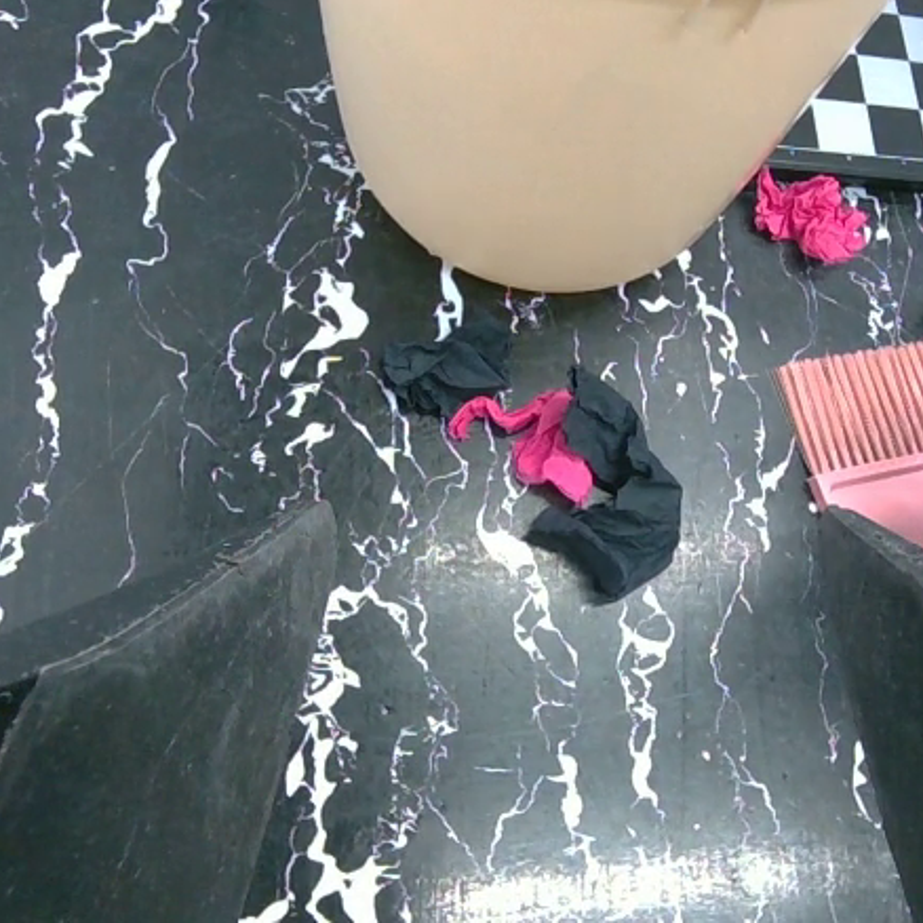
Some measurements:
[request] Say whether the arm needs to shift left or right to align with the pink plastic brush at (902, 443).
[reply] Right.
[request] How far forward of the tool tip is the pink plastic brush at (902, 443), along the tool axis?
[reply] The pink plastic brush at (902, 443) is 0.189 m ahead.
